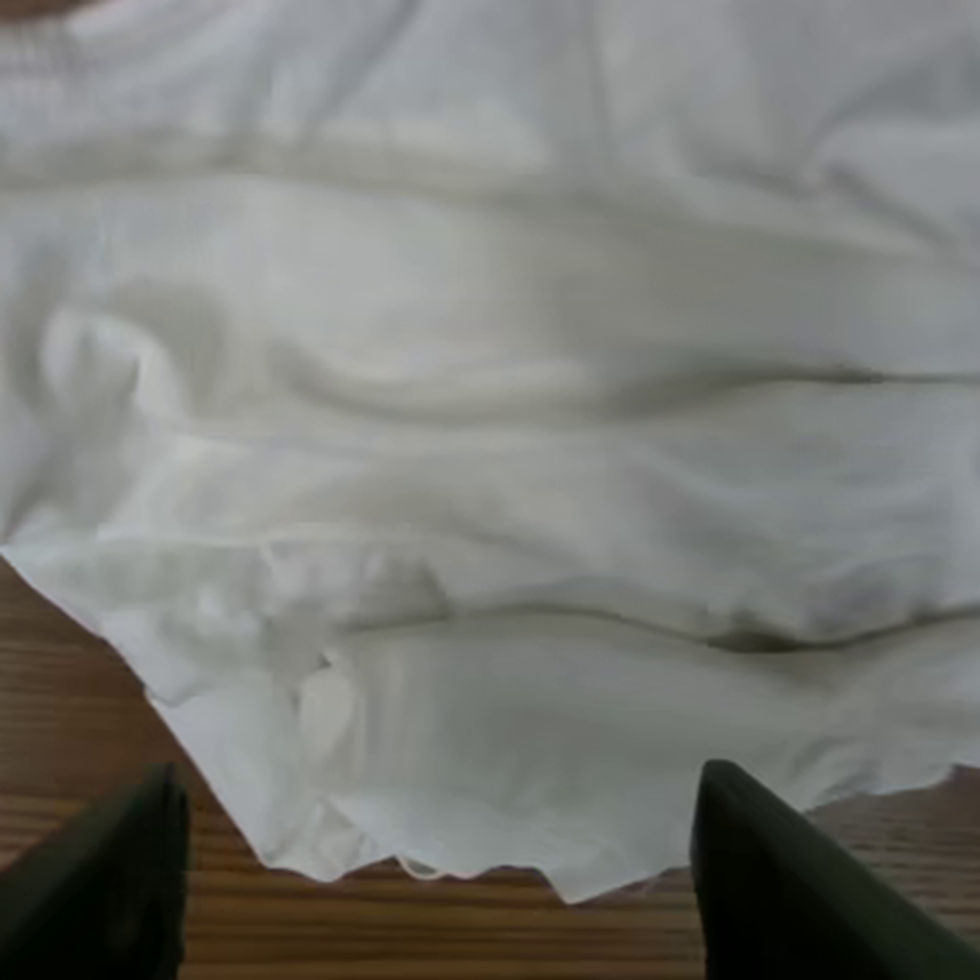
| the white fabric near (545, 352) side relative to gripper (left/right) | right |
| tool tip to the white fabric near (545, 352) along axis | 0.117 metres |
